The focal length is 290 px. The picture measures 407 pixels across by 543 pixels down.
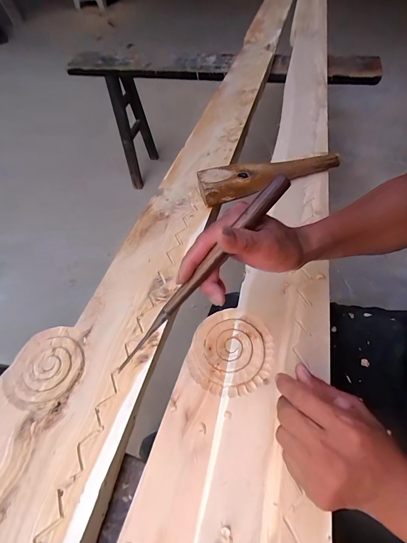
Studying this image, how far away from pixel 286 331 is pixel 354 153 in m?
1.482

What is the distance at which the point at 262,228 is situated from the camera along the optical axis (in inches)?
11.09

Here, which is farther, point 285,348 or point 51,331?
point 51,331

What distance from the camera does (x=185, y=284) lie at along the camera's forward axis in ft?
0.922

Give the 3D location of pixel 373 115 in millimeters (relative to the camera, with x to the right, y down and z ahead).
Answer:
(899, -827, 1535)

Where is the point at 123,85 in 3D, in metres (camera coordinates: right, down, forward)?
(-0.369, -0.863, 1.341)

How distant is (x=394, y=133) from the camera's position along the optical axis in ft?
5.183

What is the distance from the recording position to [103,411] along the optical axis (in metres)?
0.365

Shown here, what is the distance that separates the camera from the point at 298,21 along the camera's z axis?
109.8 centimetres

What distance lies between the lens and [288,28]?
1.106 metres

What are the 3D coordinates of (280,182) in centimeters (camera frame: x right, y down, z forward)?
(6.9, -8.1, 26.1)

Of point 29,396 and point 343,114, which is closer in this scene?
point 29,396

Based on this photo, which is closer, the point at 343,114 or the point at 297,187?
the point at 297,187

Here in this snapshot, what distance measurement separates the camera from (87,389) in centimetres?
38.2

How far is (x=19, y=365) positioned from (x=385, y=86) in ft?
6.490

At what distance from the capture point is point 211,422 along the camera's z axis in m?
0.351

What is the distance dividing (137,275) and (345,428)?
0.351m

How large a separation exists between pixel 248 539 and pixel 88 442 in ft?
0.662

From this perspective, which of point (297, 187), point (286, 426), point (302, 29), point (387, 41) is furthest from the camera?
point (387, 41)

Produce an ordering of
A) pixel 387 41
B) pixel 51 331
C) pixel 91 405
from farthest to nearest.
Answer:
pixel 387 41 > pixel 51 331 > pixel 91 405

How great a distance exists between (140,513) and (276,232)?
328mm

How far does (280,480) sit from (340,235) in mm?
283

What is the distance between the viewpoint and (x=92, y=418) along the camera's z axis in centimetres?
36.1
